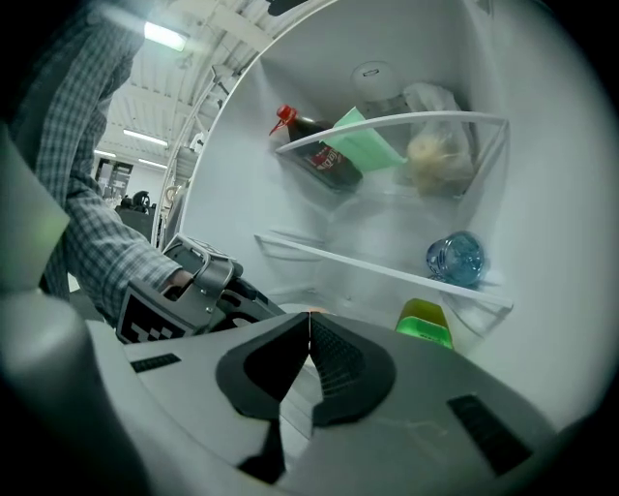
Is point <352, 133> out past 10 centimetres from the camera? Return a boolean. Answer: true
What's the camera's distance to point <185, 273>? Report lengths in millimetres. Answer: approx. 111 millimetres
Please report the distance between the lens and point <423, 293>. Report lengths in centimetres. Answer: approx. 31.9 centimetres
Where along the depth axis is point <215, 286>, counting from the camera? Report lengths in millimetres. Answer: approx. 116 millimetres
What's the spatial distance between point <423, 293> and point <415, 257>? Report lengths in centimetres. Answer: approx. 9.7 centimetres
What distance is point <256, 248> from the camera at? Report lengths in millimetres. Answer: approx. 321 millimetres
